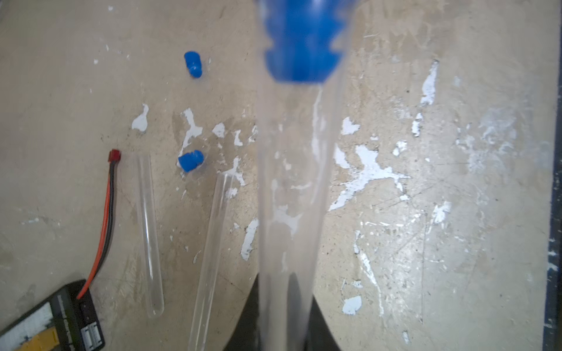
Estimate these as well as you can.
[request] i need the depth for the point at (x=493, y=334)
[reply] approximately 142 mm
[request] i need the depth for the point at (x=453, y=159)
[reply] approximately 162 mm
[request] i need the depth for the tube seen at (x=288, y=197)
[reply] approximately 181 mm
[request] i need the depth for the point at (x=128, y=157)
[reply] approximately 219 mm
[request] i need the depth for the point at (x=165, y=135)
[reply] approximately 215 mm
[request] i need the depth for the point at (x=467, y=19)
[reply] approximately 176 mm
